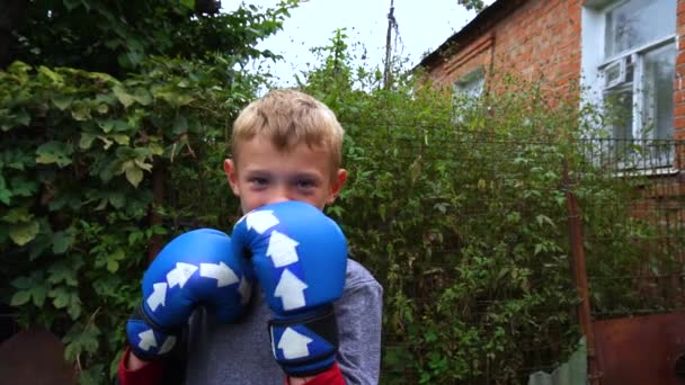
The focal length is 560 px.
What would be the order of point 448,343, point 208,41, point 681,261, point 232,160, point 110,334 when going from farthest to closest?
point 208,41, point 681,261, point 448,343, point 110,334, point 232,160

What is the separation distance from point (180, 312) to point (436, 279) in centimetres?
197

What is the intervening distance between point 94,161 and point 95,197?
0.48ft

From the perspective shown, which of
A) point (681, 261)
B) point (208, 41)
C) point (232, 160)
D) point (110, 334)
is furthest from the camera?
point (208, 41)

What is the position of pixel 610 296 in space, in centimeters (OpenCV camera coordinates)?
(152, 59, 318)

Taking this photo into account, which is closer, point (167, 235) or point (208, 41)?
point (167, 235)

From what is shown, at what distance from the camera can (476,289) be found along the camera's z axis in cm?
280

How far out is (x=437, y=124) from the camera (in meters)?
2.94

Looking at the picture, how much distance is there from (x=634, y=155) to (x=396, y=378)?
197 cm

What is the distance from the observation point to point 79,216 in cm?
232

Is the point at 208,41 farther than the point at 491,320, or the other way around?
the point at 208,41

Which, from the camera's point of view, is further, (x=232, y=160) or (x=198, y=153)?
(x=198, y=153)

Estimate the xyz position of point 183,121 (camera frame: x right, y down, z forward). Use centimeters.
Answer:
(-66, -30, 234)

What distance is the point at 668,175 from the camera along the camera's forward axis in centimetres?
332

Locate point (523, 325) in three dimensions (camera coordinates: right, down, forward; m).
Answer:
(0.93, 0.69, 2.90)

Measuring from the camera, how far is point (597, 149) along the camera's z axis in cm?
331

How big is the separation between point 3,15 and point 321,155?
10.2 ft

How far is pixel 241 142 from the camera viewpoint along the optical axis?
111cm

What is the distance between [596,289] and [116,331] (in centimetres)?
247

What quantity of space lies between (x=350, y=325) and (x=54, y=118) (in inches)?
70.9

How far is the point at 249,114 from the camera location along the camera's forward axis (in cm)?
113

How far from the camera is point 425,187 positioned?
111 inches

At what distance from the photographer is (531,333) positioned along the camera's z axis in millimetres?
2916
